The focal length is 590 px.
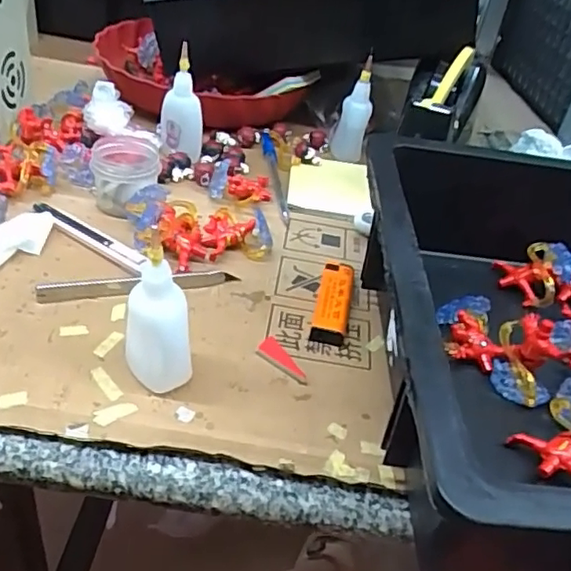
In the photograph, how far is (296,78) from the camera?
626mm

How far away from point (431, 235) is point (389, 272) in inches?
9.03

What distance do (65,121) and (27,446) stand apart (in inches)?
15.06

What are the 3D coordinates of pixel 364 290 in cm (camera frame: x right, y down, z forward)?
(5.9, 0.4, 44.1)

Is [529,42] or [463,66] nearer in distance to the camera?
[463,66]

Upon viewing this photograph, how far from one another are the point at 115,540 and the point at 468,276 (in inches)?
33.26

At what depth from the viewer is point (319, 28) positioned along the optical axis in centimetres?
67.5

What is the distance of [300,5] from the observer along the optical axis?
0.61 metres

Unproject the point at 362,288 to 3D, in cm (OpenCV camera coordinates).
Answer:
(5.7, 0.2, 44.0)

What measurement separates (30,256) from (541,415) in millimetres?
361

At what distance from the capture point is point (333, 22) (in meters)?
0.66

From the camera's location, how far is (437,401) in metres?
0.24

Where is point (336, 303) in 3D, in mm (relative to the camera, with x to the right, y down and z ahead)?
(36, 13, 410)

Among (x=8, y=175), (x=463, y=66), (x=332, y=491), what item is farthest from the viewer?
(x=463, y=66)

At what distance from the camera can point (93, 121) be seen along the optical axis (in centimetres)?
55.1

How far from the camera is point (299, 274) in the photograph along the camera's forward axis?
45.9 centimetres

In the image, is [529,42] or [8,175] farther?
[529,42]

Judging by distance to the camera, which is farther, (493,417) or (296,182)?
(296,182)

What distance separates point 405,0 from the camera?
24.78 inches

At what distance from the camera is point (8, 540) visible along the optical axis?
1.810 ft

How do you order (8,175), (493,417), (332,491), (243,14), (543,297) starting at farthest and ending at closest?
(243,14)
(8,175)
(543,297)
(493,417)
(332,491)

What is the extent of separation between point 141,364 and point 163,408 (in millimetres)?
28

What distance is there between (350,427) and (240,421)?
0.06 m
